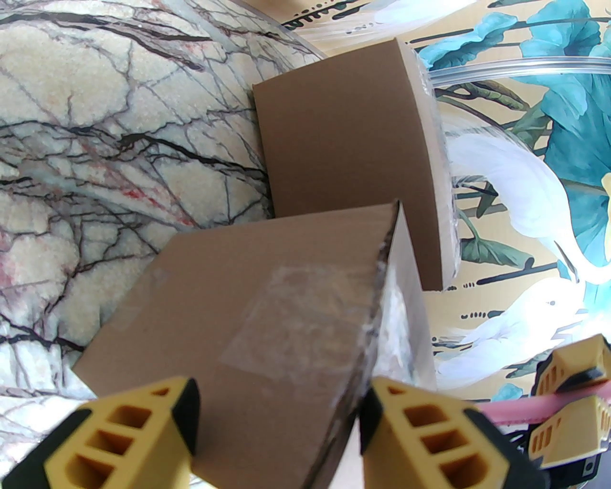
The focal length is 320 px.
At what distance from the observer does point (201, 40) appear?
0.875 feet

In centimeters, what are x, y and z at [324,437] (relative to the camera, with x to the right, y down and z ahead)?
(1.3, 5.4, 7.1)

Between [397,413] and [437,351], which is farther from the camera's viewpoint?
[437,351]

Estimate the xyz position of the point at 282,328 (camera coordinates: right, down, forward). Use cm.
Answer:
(0.2, 3.3, 10.9)

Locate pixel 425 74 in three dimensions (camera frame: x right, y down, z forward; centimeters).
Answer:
(15.2, -16.5, 26.9)

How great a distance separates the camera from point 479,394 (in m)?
0.694

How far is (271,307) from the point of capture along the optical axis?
0.119 metres

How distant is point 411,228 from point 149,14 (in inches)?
11.86

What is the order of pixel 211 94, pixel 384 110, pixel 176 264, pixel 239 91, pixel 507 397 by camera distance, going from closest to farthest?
pixel 176 264, pixel 384 110, pixel 211 94, pixel 239 91, pixel 507 397

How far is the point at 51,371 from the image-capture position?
0.140 meters

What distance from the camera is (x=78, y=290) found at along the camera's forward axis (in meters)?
0.166

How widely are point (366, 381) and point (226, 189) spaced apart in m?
0.229

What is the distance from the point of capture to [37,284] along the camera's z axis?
5.64 inches

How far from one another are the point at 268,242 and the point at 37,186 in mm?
143

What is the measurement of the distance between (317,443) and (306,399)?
0.015 meters

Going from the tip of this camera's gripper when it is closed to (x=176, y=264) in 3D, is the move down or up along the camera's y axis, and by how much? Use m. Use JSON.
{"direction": "up", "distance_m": 0.027}

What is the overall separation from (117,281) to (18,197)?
3.47 inches

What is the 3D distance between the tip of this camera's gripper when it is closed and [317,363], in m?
0.019

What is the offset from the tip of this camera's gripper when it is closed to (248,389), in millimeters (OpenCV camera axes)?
(-4, 4, 2)

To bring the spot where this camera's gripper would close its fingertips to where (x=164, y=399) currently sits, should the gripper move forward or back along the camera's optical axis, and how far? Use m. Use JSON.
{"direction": "back", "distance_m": 0.020}

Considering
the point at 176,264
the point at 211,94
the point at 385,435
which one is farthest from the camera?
the point at 211,94

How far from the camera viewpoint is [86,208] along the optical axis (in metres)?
0.175

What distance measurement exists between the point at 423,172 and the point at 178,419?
244 mm

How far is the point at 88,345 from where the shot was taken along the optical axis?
16.5 centimetres

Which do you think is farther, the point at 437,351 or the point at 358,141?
the point at 437,351

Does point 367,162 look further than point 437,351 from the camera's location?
No

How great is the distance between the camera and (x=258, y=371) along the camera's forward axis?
99mm
